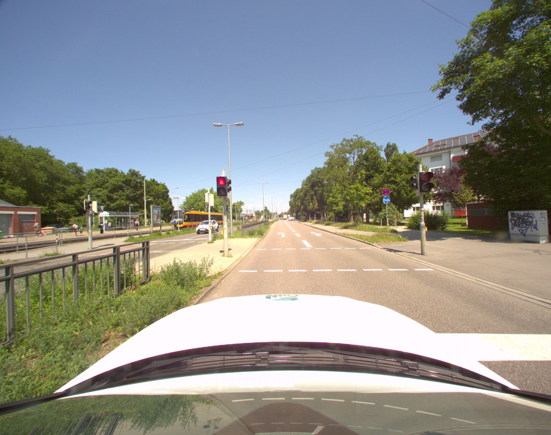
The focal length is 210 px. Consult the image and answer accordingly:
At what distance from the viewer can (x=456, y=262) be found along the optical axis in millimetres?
6245

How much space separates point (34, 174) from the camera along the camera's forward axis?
47029 millimetres

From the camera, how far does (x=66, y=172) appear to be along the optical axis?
63.1 metres

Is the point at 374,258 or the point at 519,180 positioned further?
the point at 519,180

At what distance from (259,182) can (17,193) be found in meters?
49.7

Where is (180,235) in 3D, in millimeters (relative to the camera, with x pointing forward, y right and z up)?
(22227, -10643, -2000)

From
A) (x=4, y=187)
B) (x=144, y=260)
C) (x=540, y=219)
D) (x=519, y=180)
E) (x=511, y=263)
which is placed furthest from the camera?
(x=4, y=187)

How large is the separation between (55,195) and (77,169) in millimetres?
10197

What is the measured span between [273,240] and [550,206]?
13764mm

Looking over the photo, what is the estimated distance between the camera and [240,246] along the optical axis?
10.3 metres

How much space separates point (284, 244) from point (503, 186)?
40.5 feet

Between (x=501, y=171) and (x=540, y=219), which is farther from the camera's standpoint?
(x=501, y=171)

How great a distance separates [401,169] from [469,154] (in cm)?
1681

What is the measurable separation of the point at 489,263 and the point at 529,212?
597cm

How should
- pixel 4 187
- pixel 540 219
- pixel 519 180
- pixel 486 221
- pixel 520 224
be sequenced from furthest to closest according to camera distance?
1. pixel 4 187
2. pixel 486 221
3. pixel 519 180
4. pixel 520 224
5. pixel 540 219

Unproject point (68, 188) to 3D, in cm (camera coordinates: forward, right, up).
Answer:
(6086, -6215, 813)

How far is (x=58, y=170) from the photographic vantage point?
61.9 m

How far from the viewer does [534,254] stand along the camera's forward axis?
652cm

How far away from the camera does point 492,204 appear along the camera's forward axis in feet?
38.6

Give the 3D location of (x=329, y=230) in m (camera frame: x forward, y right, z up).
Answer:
(20.72, 5.00, -1.44)

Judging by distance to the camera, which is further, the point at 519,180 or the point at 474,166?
the point at 474,166

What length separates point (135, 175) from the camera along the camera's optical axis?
180 feet

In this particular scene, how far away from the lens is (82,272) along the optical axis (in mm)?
3706
